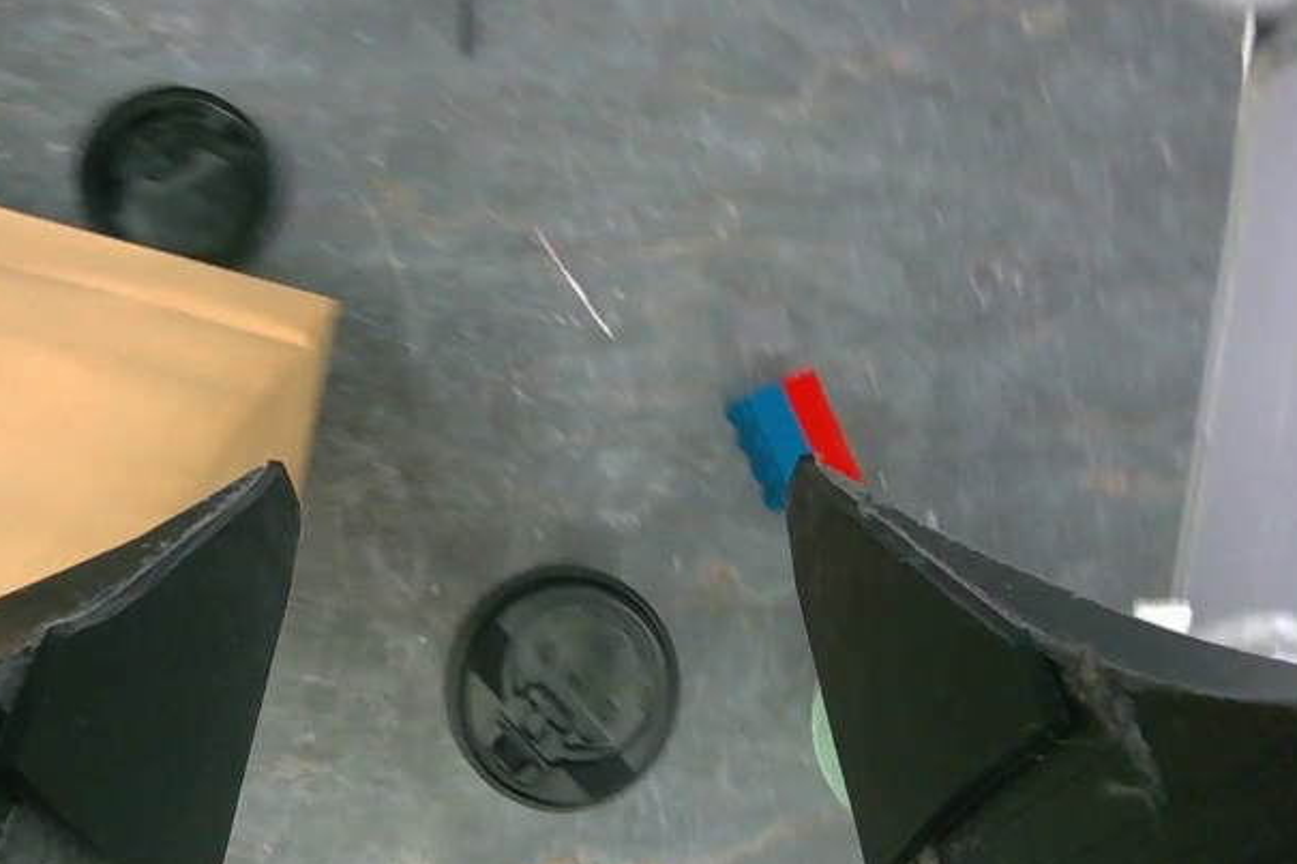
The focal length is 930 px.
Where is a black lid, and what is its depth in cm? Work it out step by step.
Pixel: (564, 678)
Endpoints: (508, 794), (615, 580)
Span in pixels = sqrt((615 - 508)**2 + (794 - 580)**2) = 239 px
True span ~ 8.6 cm
Distance from the camera = focal length * true span / span in pixels = 930 * 8.6 / 239 = 33.5 cm
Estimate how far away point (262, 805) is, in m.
0.429
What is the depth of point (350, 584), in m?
0.451
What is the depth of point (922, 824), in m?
0.096
